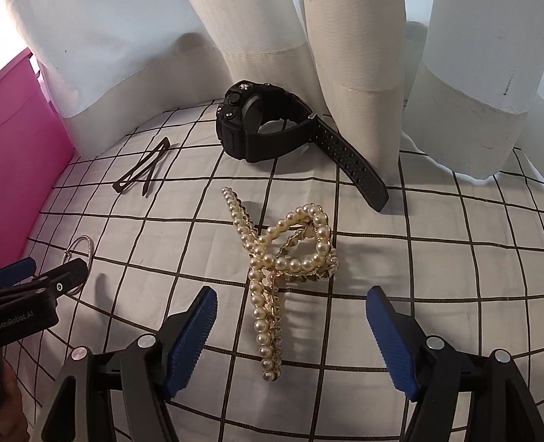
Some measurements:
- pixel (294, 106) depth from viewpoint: 17.8 cm
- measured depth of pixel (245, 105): 15.7 cm
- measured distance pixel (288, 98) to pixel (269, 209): 8.8 cm
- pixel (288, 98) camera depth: 17.6 cm
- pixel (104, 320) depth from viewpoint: 13.6 cm
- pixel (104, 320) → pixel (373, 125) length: 21.0 cm
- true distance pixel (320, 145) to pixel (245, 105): 6.1 cm
